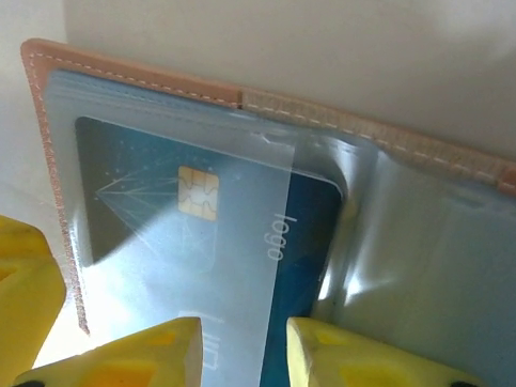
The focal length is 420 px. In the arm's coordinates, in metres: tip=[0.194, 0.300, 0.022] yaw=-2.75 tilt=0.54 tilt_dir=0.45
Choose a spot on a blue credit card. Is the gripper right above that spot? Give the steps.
Blue credit card: at (170, 221)
Going straight down, the gripper lands at: (249, 335)
Offset right in the picture ≈ -0.019 m
Offset up in the picture ≈ 0.025 m
Picture right, in the arm's axes = (cos(yaw), sin(yaw)) = (cos(-2.75), sin(-2.75)) = (-0.924, -0.382)
Picture up, in the arm's axes = (-sin(yaw), cos(yaw)) = (0.382, -0.924)
Move = offset right × picture right + offset up × picture up = -0.019 × (-0.924, -0.382) + 0.025 × (0.382, -0.924) = (0.027, -0.016) m
New position = tip + move = (0.194, 0.300) + (0.027, -0.016) = (0.221, 0.284) m
Length of the move = √(0.027² + (-0.016)²) = 0.031 m
Lined up (within 0.02 m)? 0.031 ≥ 0.02, so no
